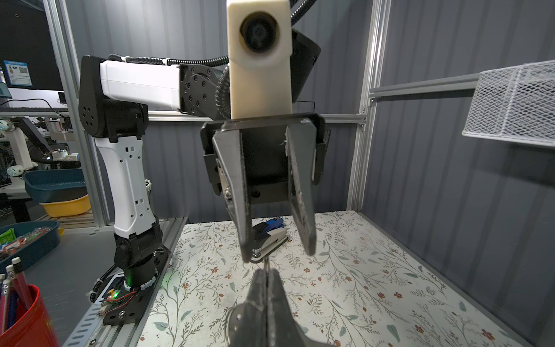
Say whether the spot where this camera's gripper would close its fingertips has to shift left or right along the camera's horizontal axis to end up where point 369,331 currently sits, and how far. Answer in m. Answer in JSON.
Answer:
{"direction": "right", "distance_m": 0.203}

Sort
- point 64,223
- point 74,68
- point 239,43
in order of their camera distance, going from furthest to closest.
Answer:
point 64,223
point 74,68
point 239,43

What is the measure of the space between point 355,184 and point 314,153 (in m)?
0.819

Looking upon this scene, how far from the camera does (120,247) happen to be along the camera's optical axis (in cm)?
41.1

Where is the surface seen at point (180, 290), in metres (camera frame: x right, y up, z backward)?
(-0.207, -0.271, -0.464)

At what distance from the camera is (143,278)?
45.2 cm

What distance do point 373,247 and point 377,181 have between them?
26.3 cm

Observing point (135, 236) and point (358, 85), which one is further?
point (358, 85)

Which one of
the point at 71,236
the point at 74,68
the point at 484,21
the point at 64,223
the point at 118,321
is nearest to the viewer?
the point at 118,321

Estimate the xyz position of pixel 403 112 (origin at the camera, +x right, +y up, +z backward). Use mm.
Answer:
(456, 176, -649)

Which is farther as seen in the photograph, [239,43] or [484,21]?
[484,21]

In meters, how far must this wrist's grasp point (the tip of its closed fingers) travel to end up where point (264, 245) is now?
0.508

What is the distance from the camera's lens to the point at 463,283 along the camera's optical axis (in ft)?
1.624

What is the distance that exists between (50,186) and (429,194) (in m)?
1.426

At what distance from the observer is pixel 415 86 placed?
22.87 inches

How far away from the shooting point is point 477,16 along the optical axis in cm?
44.4

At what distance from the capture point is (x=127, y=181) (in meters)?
0.392

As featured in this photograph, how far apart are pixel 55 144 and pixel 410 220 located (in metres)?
1.578

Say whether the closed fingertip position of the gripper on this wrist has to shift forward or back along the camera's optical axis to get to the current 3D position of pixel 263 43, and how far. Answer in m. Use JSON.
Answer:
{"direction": "forward", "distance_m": 0.018}

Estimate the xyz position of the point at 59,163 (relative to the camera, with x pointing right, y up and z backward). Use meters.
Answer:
(-1.066, 0.026, -0.995)

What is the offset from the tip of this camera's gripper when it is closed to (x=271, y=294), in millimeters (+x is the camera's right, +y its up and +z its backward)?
(3, 5, 19)

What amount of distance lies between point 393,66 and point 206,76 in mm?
706

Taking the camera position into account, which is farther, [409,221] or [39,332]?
[409,221]

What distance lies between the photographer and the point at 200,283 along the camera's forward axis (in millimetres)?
484

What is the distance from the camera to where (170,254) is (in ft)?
1.886

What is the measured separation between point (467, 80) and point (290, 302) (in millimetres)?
631

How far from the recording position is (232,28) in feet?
0.346
